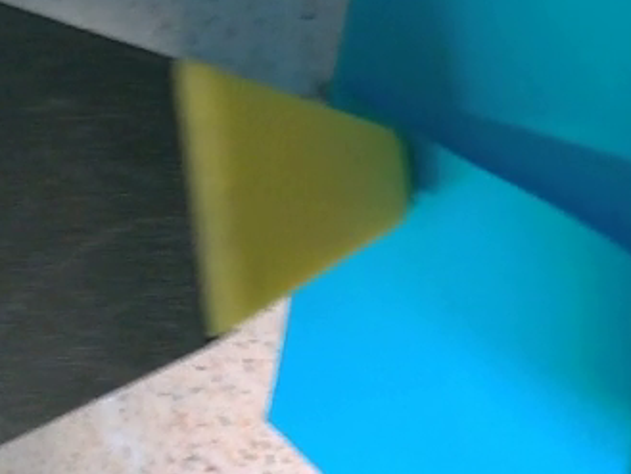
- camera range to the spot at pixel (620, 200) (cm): 11.0
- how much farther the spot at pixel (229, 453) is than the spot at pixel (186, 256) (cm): 11.4
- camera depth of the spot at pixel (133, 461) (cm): 26.2
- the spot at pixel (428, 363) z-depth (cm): 14.6
